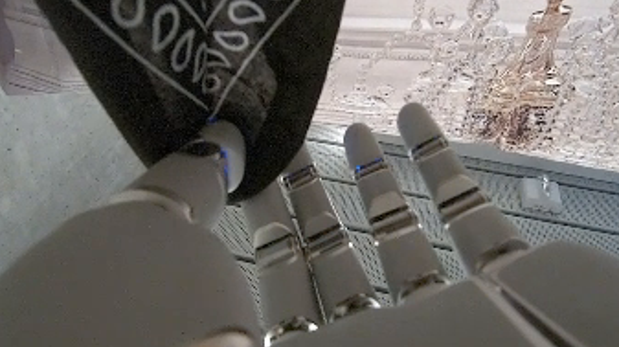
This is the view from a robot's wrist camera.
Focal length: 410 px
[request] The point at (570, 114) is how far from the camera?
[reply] 40.7 cm.
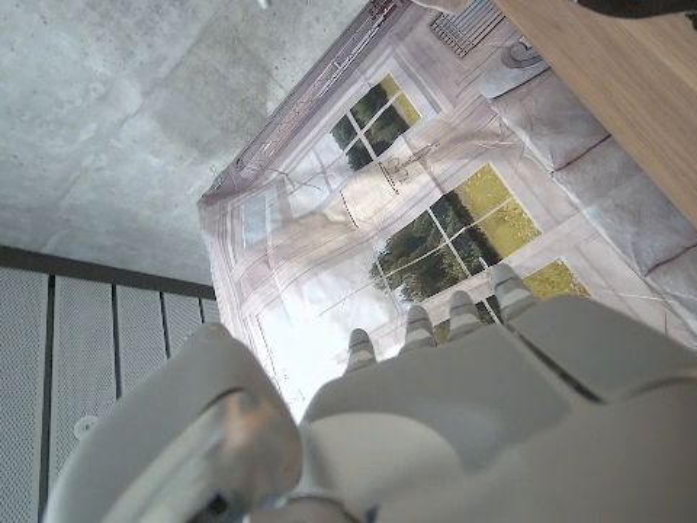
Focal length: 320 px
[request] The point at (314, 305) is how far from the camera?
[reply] 63.3 cm.
